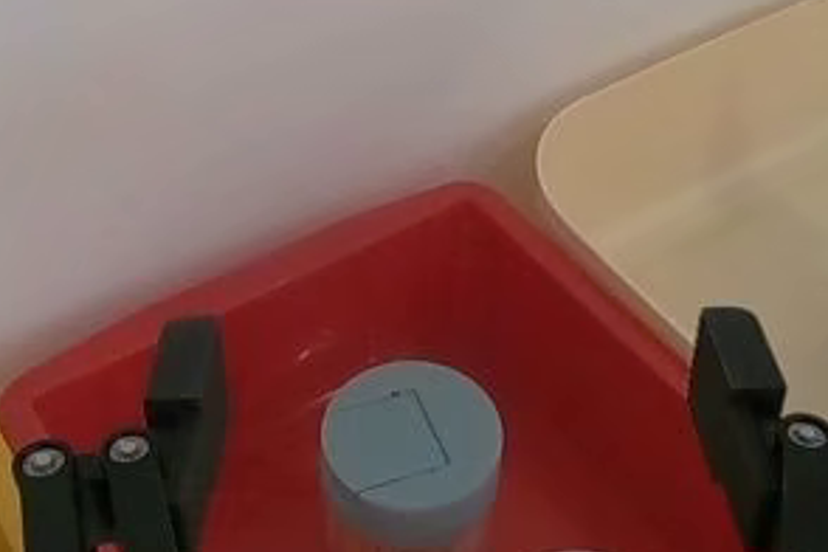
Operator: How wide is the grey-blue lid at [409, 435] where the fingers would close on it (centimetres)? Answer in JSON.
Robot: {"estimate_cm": 4.8}
